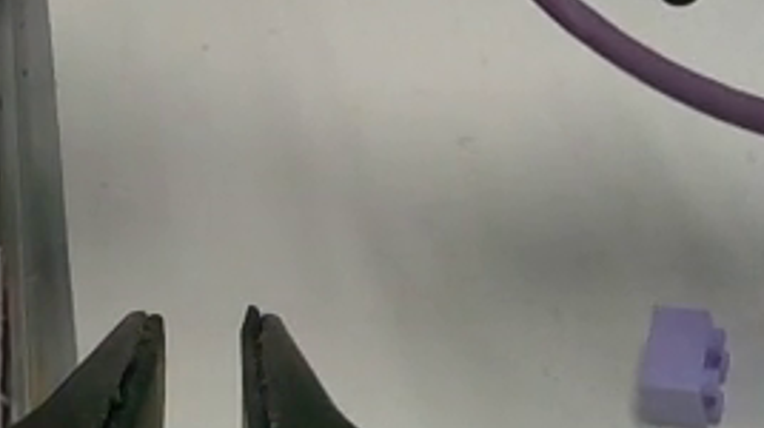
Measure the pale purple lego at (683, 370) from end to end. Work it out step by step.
Real span ≈ 4.0 cm
Edge pixels: (677, 425), (690, 309)
Span in the image = √((690 - 677)² + (425 - 309)²) = 117 px
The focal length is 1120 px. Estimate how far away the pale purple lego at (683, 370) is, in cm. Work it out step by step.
Depth = focal length · real span / span in the image = 1120 · 4.0 / 117 = 38.3 cm
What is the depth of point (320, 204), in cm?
52.3
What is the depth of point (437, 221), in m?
0.490
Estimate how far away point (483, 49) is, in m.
0.537
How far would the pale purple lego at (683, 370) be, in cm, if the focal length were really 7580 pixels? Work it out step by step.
Depth = focal length · real span / span in the image = 7580 · 4.0 / 117 = 259.1 cm
